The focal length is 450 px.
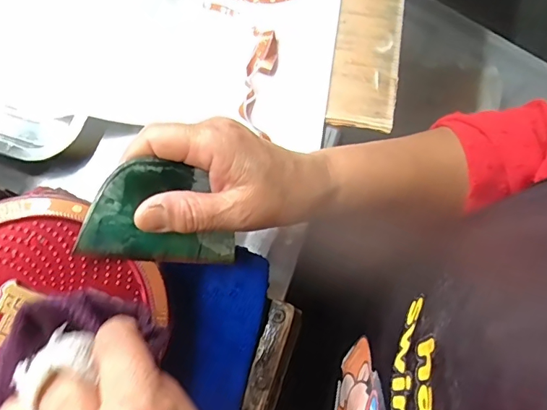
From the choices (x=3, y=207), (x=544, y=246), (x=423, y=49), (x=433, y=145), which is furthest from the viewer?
(x=423, y=49)

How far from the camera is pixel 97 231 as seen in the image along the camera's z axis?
0.24 metres

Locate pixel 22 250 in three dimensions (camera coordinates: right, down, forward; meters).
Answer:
(-0.132, 0.024, 0.232)

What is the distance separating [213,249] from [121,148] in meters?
0.18

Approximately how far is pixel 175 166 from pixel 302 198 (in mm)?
76

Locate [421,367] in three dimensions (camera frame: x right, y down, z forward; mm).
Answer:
(69, 76, 217)

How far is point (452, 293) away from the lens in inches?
8.57

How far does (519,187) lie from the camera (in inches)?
12.35

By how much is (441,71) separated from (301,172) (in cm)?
92.3

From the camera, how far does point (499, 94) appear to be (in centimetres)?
105.1

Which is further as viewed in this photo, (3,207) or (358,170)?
(358,170)

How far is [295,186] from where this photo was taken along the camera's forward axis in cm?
26.4

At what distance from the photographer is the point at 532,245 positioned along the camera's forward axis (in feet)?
0.70

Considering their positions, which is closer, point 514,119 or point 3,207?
point 3,207

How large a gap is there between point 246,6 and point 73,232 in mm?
289

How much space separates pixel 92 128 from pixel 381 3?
0.966ft

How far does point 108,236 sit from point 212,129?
8.1cm

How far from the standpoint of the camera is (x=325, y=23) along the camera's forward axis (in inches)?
16.53

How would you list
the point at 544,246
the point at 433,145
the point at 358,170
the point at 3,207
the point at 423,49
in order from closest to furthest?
the point at 544,246 < the point at 3,207 < the point at 358,170 < the point at 433,145 < the point at 423,49

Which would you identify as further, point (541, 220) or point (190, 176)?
point (190, 176)

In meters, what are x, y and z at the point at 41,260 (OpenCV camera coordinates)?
(-0.123, 0.030, 0.235)

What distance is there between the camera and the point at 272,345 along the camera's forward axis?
29.9 centimetres

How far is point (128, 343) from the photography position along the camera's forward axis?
0.19m
